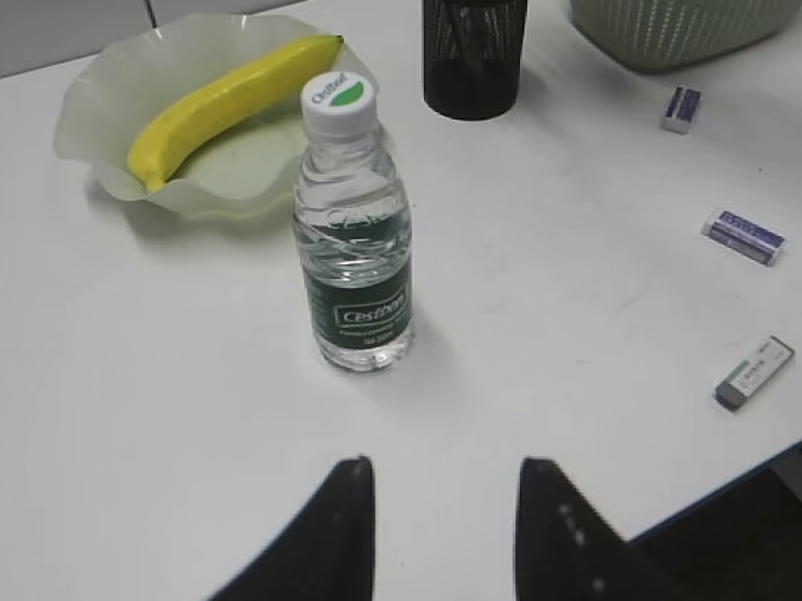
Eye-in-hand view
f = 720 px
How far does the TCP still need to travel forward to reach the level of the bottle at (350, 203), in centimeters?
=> 21.9
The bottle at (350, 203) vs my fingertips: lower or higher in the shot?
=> Higher.
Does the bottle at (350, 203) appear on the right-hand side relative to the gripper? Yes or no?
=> No.
